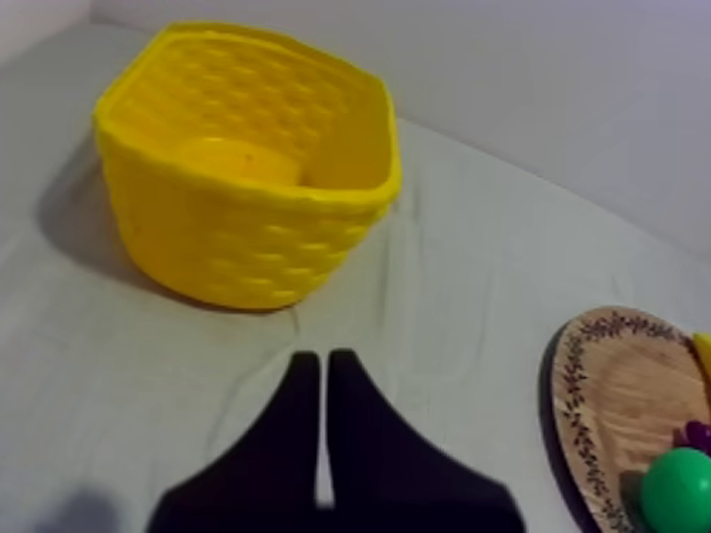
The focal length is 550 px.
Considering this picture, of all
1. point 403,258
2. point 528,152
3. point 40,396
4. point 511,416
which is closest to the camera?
point 40,396

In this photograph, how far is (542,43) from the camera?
24.45 inches

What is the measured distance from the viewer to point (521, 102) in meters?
0.673

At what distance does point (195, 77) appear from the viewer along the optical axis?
43.8 cm

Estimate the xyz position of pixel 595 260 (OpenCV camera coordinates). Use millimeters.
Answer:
(284, -8, 606)

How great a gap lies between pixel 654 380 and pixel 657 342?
5.8 cm

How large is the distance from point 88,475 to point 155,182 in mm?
160

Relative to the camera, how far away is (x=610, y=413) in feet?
1.340

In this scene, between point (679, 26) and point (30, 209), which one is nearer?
point (30, 209)

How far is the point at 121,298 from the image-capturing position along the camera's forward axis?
1.104 feet

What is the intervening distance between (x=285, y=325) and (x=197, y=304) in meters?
0.062

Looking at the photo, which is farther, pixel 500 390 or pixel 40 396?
pixel 500 390

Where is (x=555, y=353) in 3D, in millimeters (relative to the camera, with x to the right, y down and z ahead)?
(166, 71, 430)

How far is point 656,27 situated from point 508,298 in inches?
16.80

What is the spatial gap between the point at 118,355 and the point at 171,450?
2.80 inches

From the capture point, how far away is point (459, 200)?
591 mm

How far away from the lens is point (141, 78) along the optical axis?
1.156ft

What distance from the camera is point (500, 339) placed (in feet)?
1.445

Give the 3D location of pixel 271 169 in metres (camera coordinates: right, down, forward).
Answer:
(-0.075, -0.088, 0.489)

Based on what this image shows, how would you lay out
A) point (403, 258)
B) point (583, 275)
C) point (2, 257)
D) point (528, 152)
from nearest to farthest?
point (2, 257) → point (403, 258) → point (583, 275) → point (528, 152)

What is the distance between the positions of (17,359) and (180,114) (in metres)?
0.259

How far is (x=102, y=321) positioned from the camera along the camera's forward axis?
0.319 metres

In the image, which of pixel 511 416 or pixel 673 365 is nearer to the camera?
pixel 511 416
